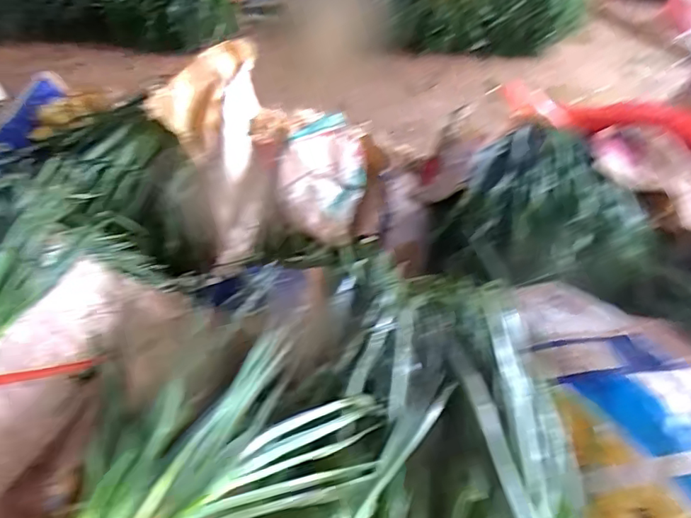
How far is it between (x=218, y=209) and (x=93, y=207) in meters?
0.257

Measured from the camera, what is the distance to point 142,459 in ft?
1.666

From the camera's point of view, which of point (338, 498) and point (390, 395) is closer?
point (338, 498)

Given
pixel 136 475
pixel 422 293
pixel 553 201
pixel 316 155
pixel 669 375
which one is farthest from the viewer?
pixel 316 155

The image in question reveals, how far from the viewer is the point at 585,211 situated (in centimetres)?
105.0

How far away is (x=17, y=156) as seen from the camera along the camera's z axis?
3.597 feet

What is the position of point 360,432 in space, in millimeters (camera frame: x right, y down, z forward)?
(16, 206, 619)

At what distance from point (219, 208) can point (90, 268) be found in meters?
0.316

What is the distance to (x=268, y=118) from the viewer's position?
4.713 feet

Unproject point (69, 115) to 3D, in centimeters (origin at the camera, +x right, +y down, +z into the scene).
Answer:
(-67.9, -35.2, 123.2)

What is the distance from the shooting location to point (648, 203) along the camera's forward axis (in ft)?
3.673

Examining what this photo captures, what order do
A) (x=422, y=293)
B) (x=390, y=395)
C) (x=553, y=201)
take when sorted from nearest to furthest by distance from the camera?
(x=390, y=395), (x=422, y=293), (x=553, y=201)

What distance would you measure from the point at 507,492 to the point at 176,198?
2.839 feet

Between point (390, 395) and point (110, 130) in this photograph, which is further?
point (110, 130)

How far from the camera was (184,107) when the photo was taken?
1.176 metres

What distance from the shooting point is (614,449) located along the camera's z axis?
27.05 inches

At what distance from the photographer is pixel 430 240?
45.43 inches

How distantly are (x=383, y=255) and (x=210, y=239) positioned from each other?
1.341 feet

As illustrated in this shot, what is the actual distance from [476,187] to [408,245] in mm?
190

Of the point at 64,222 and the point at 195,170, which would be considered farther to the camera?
the point at 195,170

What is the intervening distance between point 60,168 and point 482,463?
0.937m

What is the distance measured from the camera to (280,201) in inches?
46.36

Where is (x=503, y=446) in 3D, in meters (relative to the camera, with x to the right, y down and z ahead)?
(0.181, 0.215, 0.611)
